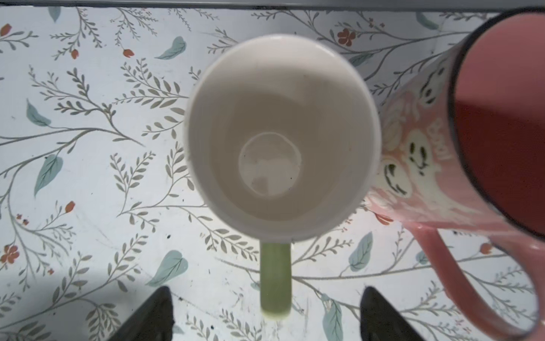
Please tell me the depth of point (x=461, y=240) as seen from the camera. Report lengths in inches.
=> 8.2 inches.
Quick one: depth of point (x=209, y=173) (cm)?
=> 11.0 centimetres.
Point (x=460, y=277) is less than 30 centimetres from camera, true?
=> Yes.
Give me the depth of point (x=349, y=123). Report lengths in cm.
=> 12.0 centimetres.
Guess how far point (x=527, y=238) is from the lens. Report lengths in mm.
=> 93 millimetres.
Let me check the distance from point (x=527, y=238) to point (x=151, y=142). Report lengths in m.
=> 0.219 metres.
